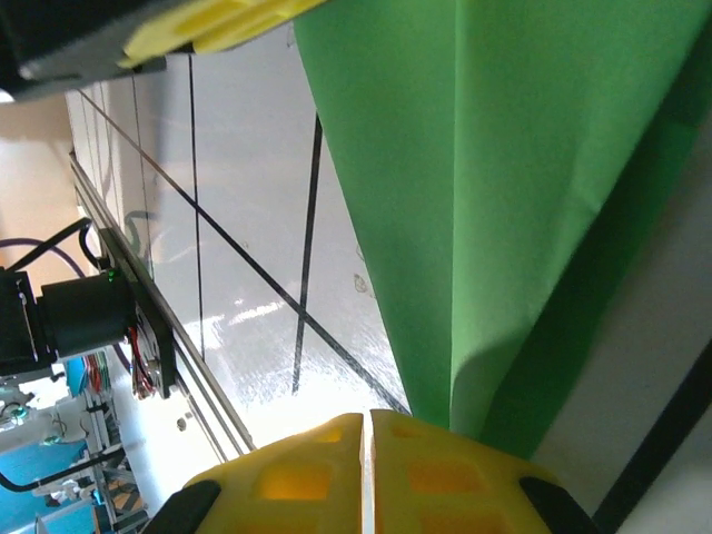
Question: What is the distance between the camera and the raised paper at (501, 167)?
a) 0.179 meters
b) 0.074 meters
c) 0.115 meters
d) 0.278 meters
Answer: b)

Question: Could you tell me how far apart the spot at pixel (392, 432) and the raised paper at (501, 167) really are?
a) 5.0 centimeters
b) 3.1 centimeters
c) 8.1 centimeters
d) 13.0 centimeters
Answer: a)

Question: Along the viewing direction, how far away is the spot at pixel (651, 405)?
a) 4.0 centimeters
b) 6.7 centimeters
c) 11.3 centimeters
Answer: b)

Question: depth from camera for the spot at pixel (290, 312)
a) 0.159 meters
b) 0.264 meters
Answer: a)

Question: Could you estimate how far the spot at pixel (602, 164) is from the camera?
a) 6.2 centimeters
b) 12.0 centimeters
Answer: a)

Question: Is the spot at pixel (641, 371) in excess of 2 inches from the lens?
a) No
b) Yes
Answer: b)

